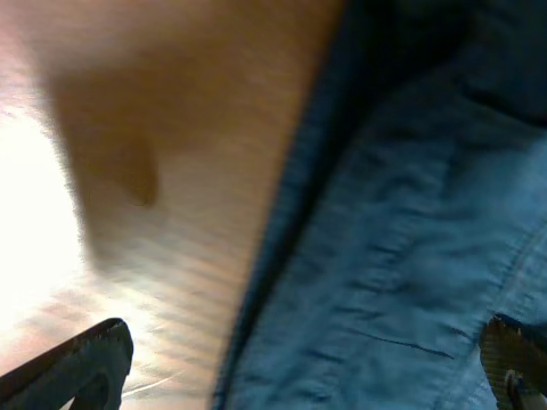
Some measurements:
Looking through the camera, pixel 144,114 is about 4.5 in away.
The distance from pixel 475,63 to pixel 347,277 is 4.0 in.
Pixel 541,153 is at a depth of 6.4 in.
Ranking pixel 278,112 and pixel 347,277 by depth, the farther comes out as pixel 347,277.
